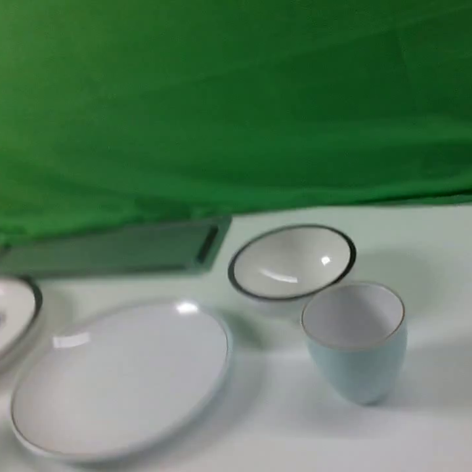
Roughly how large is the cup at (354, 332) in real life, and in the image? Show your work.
Physical size ≈ 8.7 cm
Edges: (350, 282), (360, 403)
Size in the image = sqrt((360 - 350)^2 + (403 - 282)^2) = 121 px
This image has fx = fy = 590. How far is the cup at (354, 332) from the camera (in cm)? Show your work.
Distance from the camera = focal length * physical size / size in the image = 590 * 8.7 / 121 = 42.4 cm
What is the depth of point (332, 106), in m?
0.619
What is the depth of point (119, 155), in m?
0.687
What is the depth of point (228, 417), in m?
0.448
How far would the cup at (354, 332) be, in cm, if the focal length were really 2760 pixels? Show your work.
Distance from the camera = focal length * physical size / size in the image = 2760 * 8.7 / 121 = 198.4 cm
